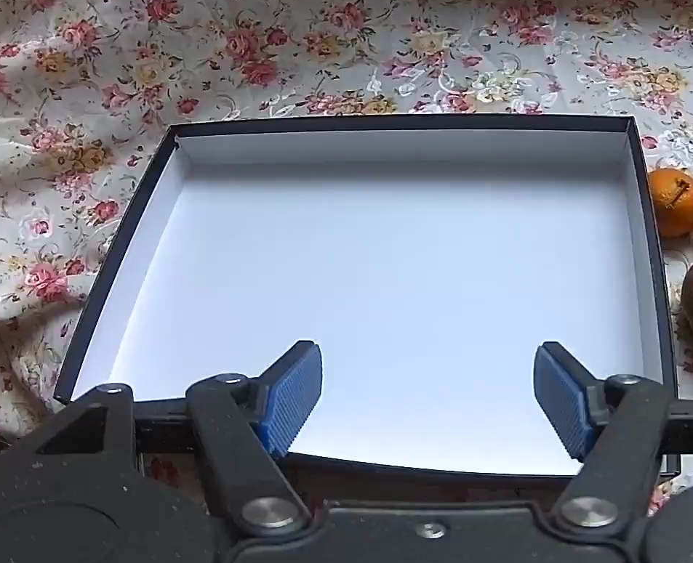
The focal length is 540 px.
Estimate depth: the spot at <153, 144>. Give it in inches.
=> about 16.9 inches
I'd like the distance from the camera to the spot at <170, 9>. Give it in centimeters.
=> about 39.3 centimeters
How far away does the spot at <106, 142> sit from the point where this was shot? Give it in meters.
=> about 0.410 meters
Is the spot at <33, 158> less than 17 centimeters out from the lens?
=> nope
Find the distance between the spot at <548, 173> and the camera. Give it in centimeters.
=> about 31.7 centimeters
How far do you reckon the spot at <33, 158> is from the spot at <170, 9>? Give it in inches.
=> about 6.5 inches
